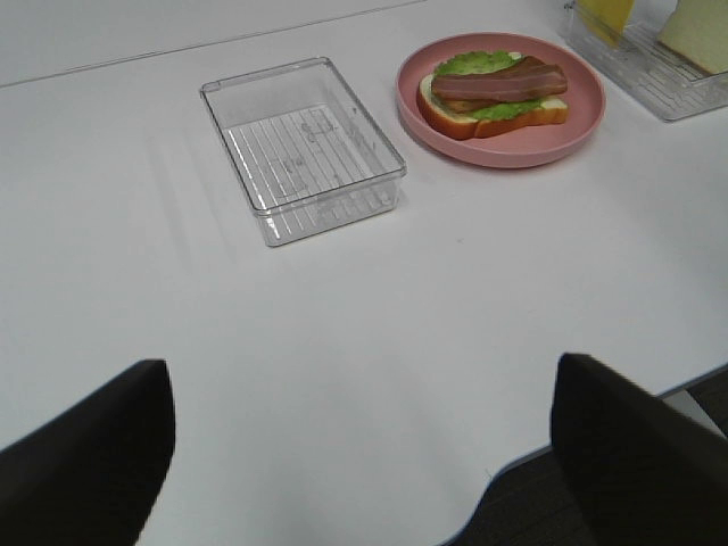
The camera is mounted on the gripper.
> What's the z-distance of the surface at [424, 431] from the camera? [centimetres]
~36.7 centimetres.
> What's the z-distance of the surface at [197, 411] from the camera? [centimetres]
~37.6 centimetres.
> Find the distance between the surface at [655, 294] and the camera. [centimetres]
~44.1 centimetres.
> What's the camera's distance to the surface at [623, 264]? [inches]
~18.1 inches.
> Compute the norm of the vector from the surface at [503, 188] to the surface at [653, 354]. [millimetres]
~191 millimetres.
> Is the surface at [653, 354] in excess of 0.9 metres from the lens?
Nope.
